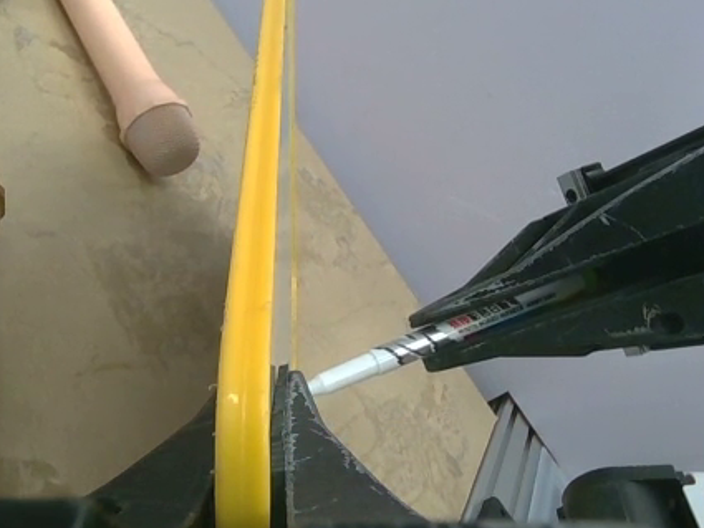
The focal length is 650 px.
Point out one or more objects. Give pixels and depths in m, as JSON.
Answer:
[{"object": "pink stick", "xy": [116, 38], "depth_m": 0.430}]

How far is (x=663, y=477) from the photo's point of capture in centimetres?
40.7

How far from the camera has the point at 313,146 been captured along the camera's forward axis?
73.9cm

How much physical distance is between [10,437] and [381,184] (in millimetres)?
529

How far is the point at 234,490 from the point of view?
0.270 feet

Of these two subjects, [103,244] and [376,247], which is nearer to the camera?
[103,244]

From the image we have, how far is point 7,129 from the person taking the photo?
0.34 m

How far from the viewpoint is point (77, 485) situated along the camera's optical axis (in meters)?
0.26

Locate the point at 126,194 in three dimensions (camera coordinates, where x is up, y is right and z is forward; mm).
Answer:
(44, -142, 398)

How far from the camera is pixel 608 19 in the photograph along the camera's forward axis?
0.62m

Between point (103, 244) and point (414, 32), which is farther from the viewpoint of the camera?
point (414, 32)

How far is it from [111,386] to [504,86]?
506 mm

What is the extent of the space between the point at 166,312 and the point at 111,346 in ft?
0.17

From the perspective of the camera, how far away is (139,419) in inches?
12.14

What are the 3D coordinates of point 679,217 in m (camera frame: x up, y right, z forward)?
(0.014, 0.099, 0.203)

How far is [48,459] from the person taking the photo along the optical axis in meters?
0.26

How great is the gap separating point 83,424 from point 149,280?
4.34 inches

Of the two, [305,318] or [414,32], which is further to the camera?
[414,32]
